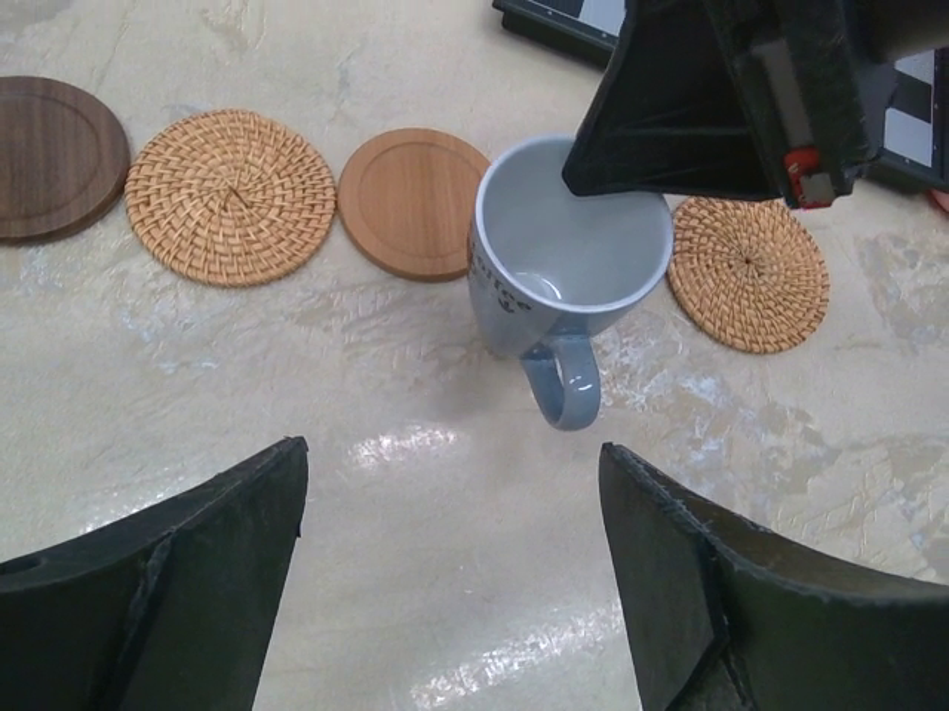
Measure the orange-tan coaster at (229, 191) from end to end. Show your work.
Real size ≈ 9.7 cm
Opposite edges: (126, 197), (334, 197)
Size in pixels = 334 − 126 = 208 px
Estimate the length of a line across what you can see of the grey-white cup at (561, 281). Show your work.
Real size ≈ 5.7 cm
Opposite edges: (471, 238), (626, 312)
Size in pixels = √((626 − 471)² + (312 − 238)²) = 172 px
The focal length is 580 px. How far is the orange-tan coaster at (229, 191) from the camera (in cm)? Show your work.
Distance = focal length × real size / size in pixels = 580 × 9.7 / 208 = 27.0 cm
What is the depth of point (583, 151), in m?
0.20
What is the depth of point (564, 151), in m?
0.21
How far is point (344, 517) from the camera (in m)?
0.26
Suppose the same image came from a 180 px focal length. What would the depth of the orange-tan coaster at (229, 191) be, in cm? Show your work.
Distance = focal length × real size / size in pixels = 180 × 9.7 / 208 = 8.4 cm
